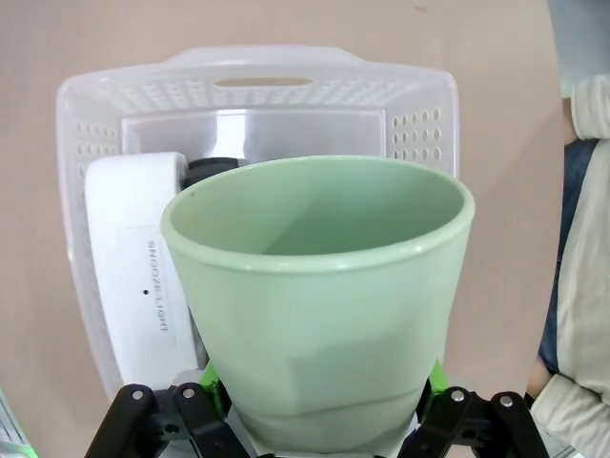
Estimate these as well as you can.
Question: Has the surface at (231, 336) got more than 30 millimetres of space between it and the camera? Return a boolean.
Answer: True

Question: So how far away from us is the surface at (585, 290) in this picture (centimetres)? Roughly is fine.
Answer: 28 centimetres.

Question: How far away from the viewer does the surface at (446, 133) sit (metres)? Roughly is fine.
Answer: 0.18 metres.

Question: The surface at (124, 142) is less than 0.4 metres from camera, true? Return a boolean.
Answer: True

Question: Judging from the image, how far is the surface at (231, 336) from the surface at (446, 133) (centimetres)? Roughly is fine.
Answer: 17 centimetres.

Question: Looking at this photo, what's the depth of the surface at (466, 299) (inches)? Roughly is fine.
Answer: 11 inches.

